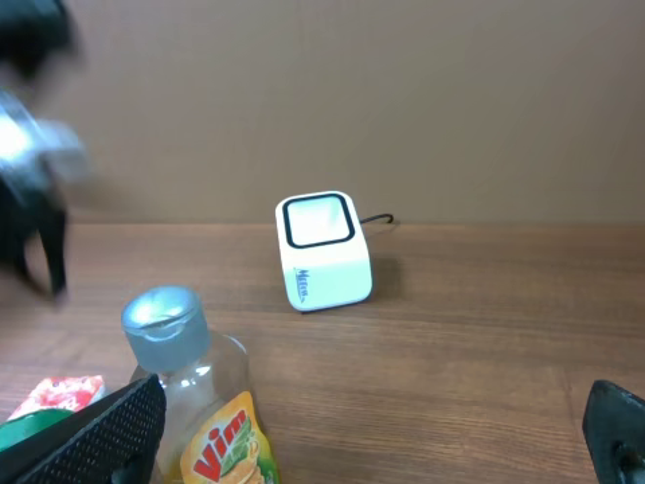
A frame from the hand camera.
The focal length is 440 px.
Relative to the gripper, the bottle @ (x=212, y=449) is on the left.
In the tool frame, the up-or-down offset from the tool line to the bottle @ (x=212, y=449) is 9.1 centimeters down.
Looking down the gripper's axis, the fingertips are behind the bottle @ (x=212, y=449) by 6.2 centimeters.
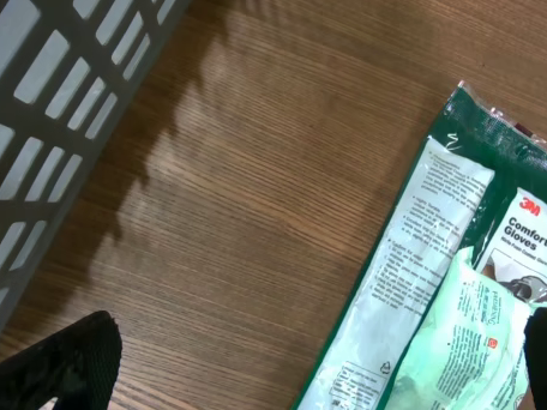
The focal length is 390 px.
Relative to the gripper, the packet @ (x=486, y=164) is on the right.
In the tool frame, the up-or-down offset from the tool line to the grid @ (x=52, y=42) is 6.1 centimeters up.
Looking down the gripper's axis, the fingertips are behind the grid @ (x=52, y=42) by 7.3 centimeters.
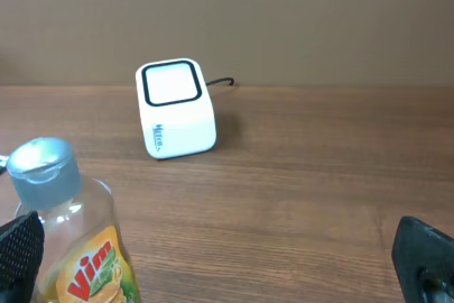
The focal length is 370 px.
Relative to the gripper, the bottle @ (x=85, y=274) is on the left.
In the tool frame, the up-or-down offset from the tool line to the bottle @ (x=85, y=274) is 9.2 centimeters down.
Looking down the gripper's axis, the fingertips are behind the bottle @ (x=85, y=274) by 6.3 centimeters.
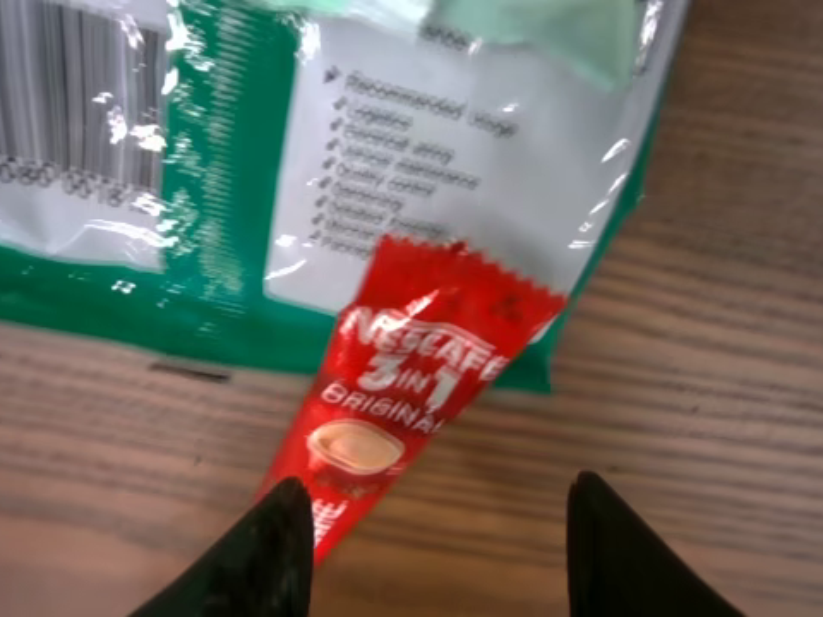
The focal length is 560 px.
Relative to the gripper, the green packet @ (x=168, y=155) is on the left.
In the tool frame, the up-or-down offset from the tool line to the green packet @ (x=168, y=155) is 5.4 centimeters up.
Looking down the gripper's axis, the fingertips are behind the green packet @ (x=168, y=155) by 2.7 centimeters.
